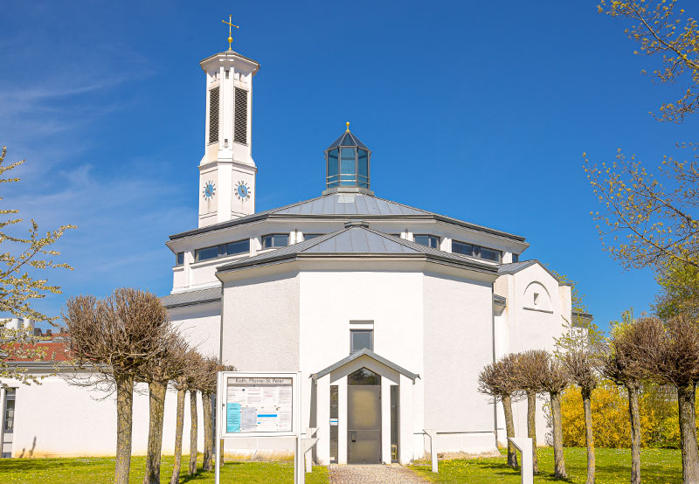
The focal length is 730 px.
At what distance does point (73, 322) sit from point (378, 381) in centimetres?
1406

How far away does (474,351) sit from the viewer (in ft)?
102

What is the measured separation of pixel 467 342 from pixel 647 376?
42.3 ft

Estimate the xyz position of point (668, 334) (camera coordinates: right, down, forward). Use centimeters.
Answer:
(765, 221, 1748)

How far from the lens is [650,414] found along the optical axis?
36.6 m

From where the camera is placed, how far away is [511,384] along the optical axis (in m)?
25.4

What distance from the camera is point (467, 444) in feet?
97.0

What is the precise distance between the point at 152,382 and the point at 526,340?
22731 mm

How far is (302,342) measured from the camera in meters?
28.3

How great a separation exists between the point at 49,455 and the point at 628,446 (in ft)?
92.0

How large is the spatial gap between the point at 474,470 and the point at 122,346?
44.4 feet

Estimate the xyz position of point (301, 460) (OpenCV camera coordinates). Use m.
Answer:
(-1.00, 4.59, 15.30)

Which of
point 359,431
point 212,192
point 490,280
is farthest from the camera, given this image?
point 212,192

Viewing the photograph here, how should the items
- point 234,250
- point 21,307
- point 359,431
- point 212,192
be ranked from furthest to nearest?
point 212,192
point 234,250
point 359,431
point 21,307

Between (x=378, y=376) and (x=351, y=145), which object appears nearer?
(x=378, y=376)

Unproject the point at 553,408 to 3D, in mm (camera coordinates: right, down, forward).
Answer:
(6336, 5169, 22656)

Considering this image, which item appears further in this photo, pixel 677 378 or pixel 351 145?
pixel 351 145

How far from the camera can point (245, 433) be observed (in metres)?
14.4

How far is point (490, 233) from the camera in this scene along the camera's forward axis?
41188 millimetres

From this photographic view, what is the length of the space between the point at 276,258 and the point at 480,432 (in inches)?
439

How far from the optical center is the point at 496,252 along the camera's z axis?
41719 mm

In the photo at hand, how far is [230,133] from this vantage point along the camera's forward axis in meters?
51.7

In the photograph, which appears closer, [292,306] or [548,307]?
[292,306]
